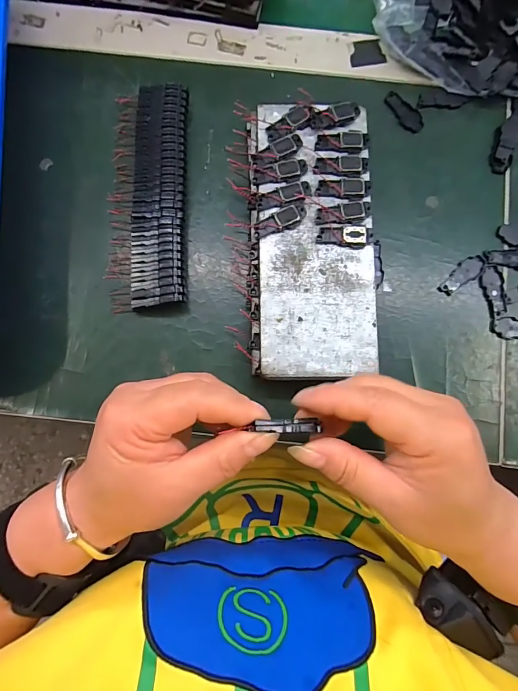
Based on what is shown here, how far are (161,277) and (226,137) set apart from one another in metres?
0.128

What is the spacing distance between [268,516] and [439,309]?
0.678 feet

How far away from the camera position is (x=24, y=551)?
20.8 centimetres

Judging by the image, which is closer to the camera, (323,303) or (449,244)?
(323,303)

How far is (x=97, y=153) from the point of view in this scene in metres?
0.300

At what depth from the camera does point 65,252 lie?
287mm

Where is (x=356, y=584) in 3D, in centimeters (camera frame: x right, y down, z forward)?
(5.7, 14.0, 22.3)

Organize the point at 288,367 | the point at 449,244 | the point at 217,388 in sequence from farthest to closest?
1. the point at 449,244
2. the point at 288,367
3. the point at 217,388

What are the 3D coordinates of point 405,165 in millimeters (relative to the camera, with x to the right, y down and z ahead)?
(117, -143, 302)

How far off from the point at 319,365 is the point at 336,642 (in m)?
0.151

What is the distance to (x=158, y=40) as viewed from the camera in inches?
12.32

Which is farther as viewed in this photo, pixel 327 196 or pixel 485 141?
pixel 485 141

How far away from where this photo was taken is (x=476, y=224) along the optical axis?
29.5 cm

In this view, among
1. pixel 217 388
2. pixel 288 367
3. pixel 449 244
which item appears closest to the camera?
pixel 217 388

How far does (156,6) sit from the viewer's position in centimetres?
31.0

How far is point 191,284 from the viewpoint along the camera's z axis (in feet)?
0.937

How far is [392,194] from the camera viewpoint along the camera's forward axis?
30.0cm

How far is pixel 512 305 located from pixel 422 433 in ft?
0.589

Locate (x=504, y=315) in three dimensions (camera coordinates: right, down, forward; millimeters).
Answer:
(185, -23, 285)

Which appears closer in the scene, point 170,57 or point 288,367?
point 288,367

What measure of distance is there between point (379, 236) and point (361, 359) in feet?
0.344

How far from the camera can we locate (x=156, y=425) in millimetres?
174

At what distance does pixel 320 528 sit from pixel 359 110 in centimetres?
31.2
